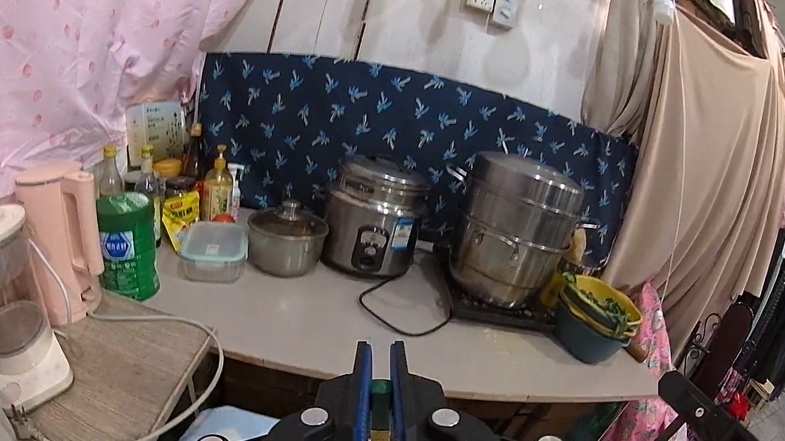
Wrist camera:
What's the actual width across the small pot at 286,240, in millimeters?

172 millimeters.

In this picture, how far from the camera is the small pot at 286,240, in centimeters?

69.6 centimeters.

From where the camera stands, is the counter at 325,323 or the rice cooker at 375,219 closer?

The counter.

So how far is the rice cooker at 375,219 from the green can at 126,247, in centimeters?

51.1 centimeters.

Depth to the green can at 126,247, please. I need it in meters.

0.459 meters.

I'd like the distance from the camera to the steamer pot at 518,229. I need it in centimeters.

65.4 centimeters.

